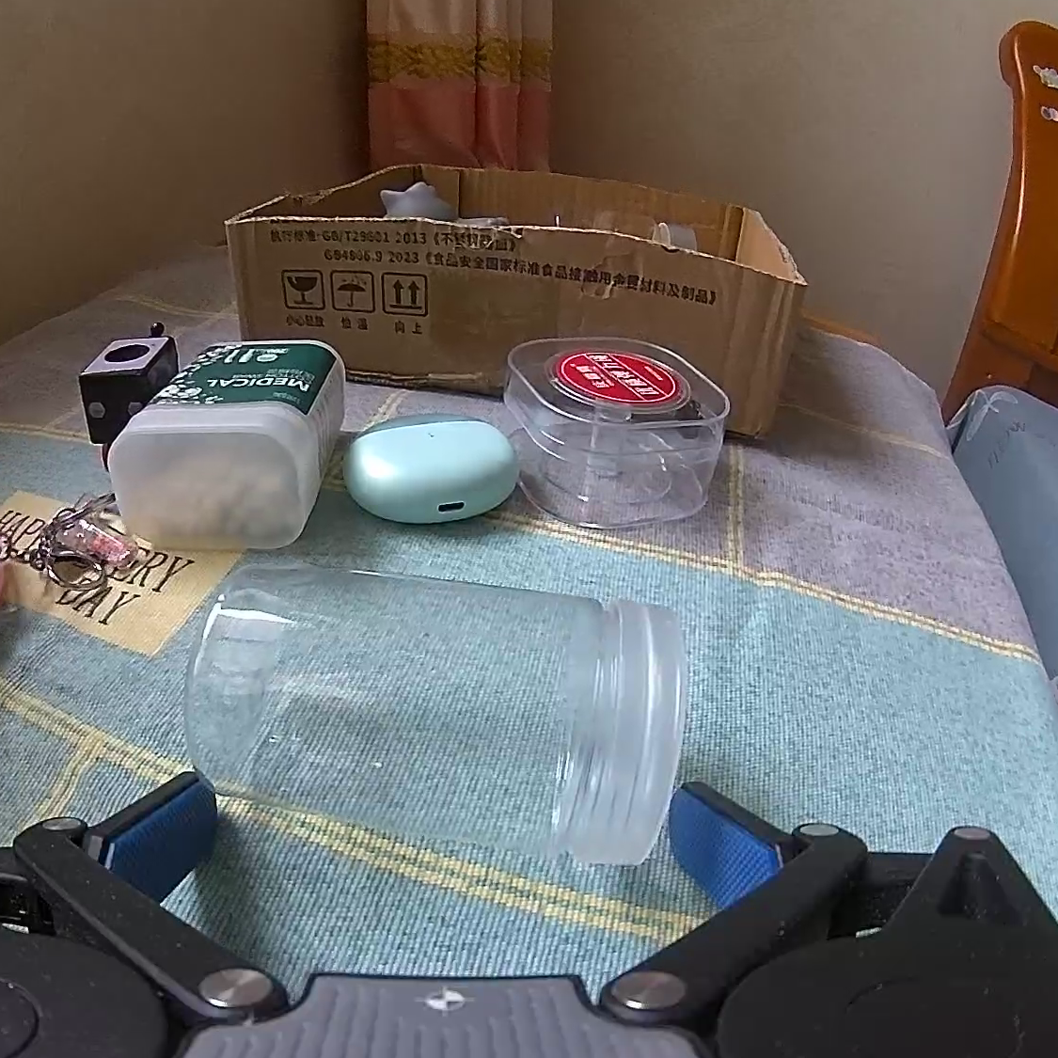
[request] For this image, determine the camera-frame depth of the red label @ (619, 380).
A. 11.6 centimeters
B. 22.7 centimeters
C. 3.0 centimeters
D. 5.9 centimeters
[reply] B. 22.7 centimeters
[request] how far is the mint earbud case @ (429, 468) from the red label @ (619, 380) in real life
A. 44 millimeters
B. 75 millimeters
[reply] B. 75 millimeters
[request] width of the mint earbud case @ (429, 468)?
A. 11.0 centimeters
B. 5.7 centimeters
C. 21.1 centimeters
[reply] B. 5.7 centimeters
